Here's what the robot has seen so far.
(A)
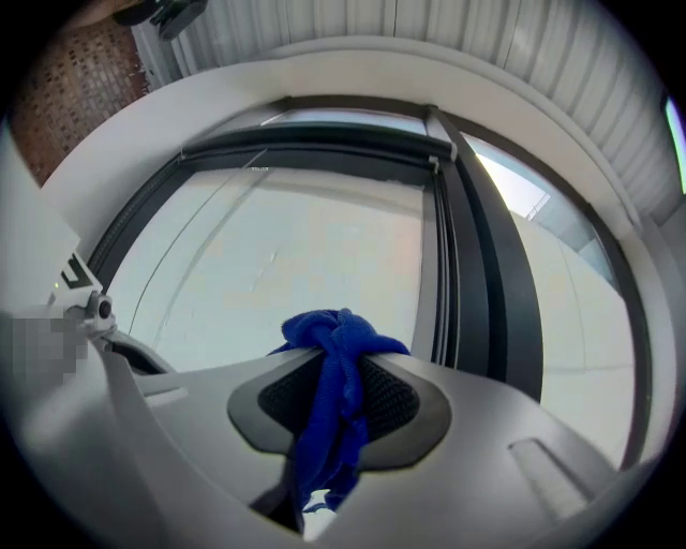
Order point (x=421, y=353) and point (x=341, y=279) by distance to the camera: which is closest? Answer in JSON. {"estimate": "point (x=421, y=353)"}
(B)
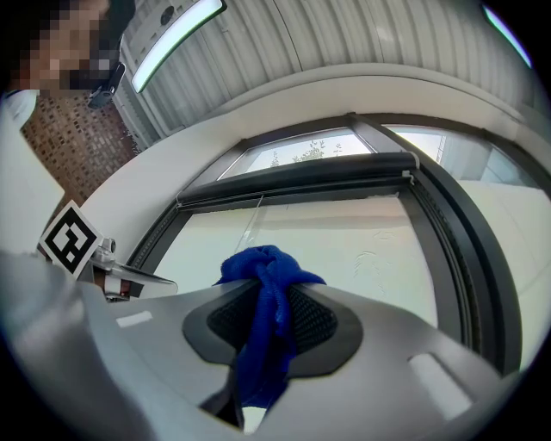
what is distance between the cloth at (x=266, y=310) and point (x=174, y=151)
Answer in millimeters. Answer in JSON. {"estimate_mm": 825}
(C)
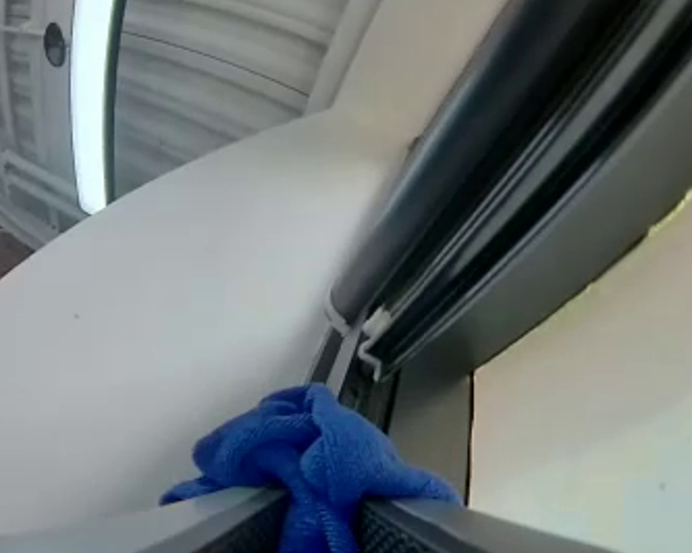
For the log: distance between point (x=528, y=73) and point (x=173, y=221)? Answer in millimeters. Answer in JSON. {"estimate_mm": 338}
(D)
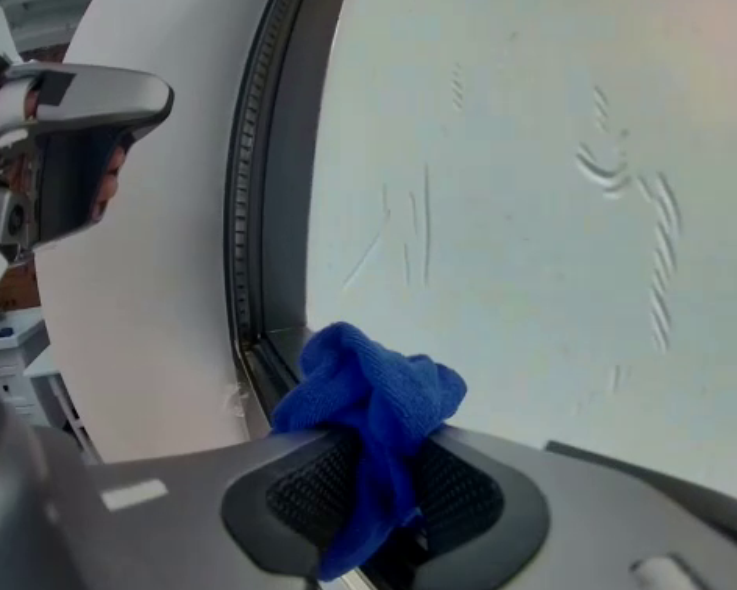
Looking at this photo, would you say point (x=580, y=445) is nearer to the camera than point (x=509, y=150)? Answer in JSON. {"estimate": true}
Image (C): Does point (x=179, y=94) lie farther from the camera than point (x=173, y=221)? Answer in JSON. {"estimate": true}
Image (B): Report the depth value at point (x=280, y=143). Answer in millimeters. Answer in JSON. {"estimate_mm": 1025}
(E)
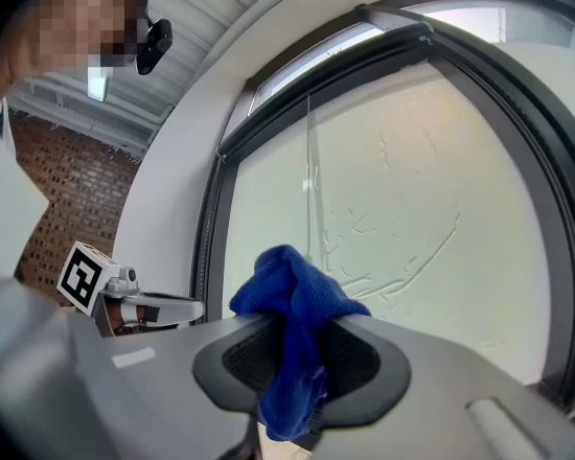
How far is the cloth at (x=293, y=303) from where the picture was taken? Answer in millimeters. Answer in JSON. {"estimate_mm": 96}
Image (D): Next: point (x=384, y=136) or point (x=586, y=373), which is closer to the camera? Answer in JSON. {"estimate": "point (x=586, y=373)"}
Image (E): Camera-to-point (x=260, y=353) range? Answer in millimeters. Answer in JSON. {"estimate_mm": 76}
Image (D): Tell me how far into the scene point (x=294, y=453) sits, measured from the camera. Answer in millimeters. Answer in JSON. {"estimate_mm": 70}
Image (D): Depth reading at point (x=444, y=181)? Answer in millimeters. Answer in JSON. {"estimate_mm": 127}
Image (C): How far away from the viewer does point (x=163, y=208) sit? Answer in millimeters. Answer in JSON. {"estimate_mm": 330}
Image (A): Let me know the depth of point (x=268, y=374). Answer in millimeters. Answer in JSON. {"estimate_mm": 65}
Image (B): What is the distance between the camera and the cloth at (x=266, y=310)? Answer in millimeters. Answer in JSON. {"estimate_mm": 90}
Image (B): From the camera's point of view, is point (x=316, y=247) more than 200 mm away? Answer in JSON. {"estimate": true}
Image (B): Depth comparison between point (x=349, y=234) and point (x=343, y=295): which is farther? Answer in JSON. {"estimate": "point (x=349, y=234)"}
